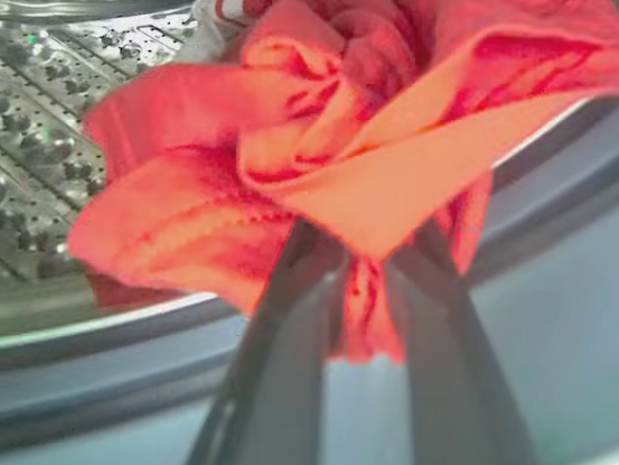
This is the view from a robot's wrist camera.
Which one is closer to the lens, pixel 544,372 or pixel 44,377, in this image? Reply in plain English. Between pixel 544,372 and pixel 44,377, the one closer to the camera is pixel 544,372.
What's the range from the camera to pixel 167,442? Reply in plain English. Pixel 167,442 appears at a camera distance of 173 mm.
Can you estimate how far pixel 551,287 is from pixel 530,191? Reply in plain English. The real-world distance between pixel 530,191 and pixel 551,287 is approximately 34 mm.
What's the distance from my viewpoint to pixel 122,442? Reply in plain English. The z-distance from the camera to pixel 122,442 is 172 mm.
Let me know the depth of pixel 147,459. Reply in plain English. Seen from the camera, pixel 147,459 lies at a depth of 169 mm.
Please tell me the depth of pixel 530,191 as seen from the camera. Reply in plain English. From the lens, pixel 530,191 is about 179 mm away.
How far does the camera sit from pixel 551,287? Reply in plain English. The photo places pixel 551,287 at a depth of 164 mm.
